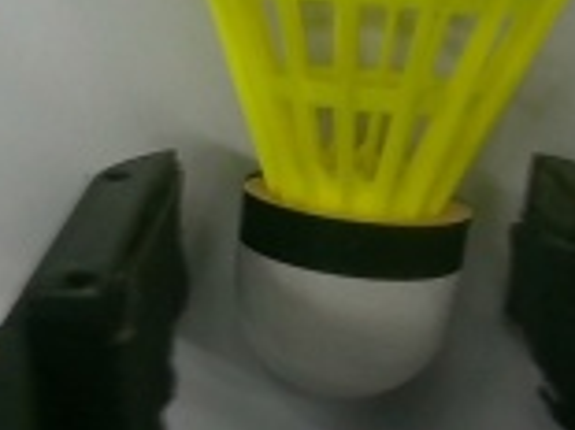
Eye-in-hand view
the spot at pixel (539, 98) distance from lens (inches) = 4
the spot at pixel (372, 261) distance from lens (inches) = 3
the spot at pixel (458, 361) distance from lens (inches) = 4
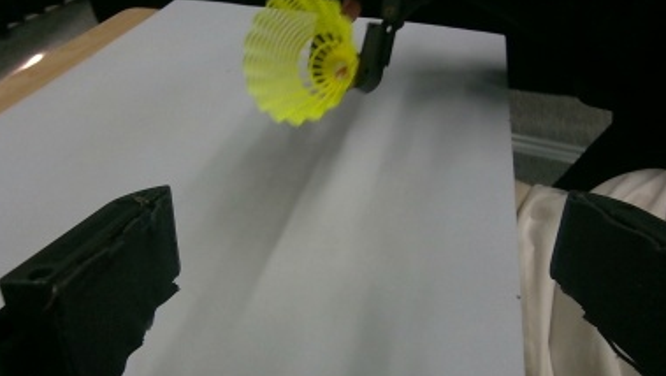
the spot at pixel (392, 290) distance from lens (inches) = 10
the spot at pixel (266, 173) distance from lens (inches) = 13
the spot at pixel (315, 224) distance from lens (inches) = 11
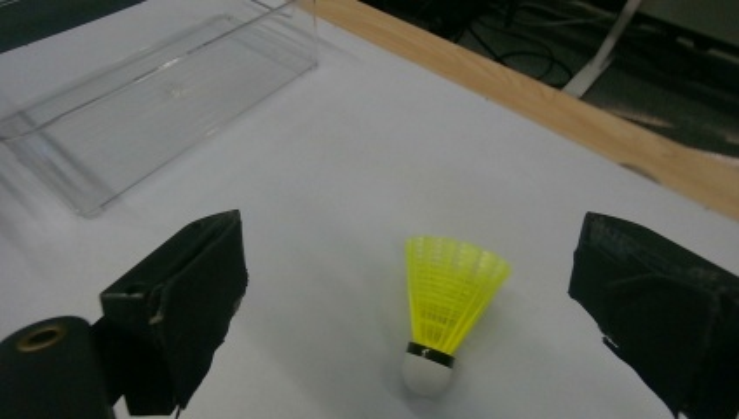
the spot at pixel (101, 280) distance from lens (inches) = 10
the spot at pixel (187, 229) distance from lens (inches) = 3
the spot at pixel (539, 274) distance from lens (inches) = 10
